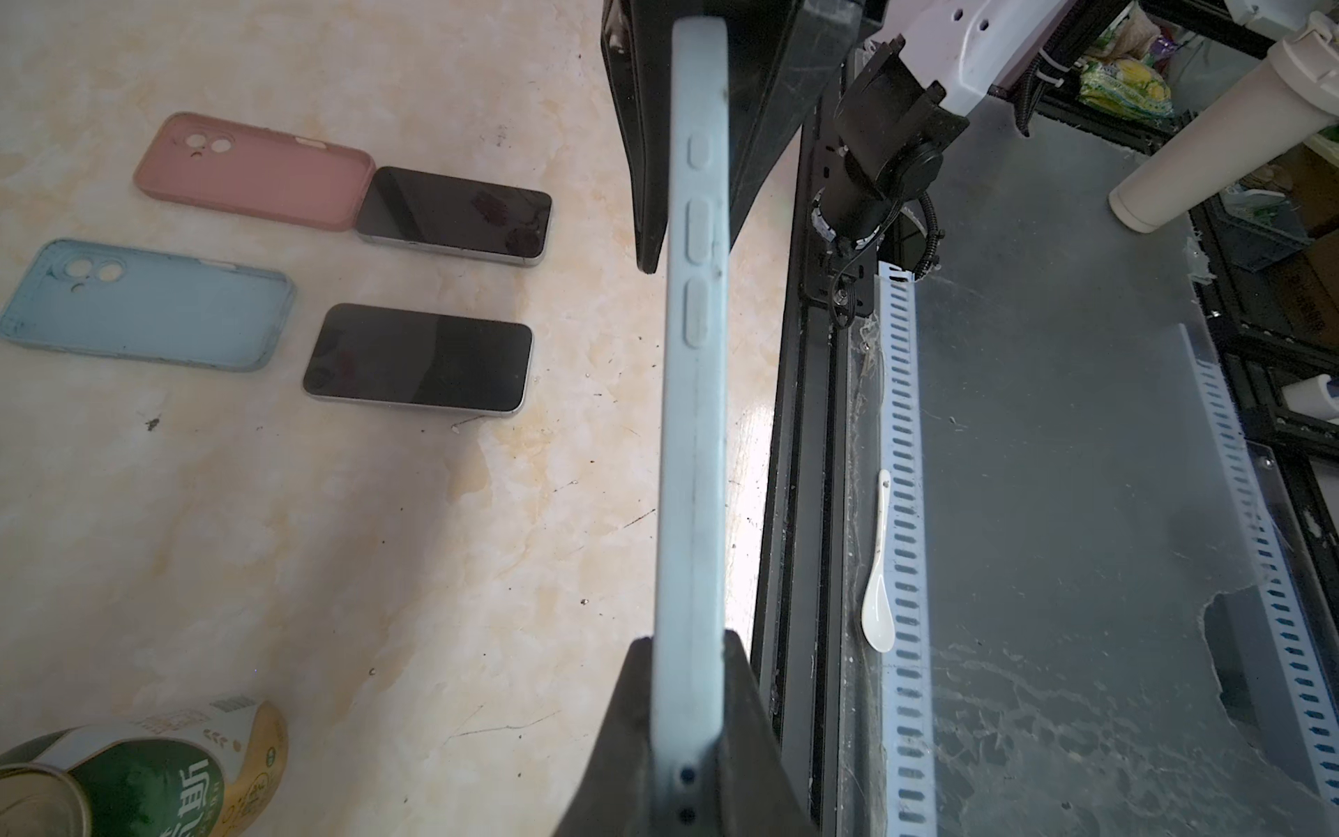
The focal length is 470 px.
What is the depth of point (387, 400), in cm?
32.7
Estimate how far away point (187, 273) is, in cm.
33.6
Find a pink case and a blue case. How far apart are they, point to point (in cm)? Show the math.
Pink case: at (216, 164), depth ≈ 36.9 cm
Blue case: at (188, 294), depth ≈ 33.1 cm
Gap in the image plane ≈ 10.6 cm
Depth gap = 36.9 − 33.1 = 3.8 cm
Total distance = √(gap in the image plane² + depth gap²) = √(10.6² + 3.8²) = 11.3 cm
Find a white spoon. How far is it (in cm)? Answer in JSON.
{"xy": [876, 614], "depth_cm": 32.9}
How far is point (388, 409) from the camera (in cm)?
33.0
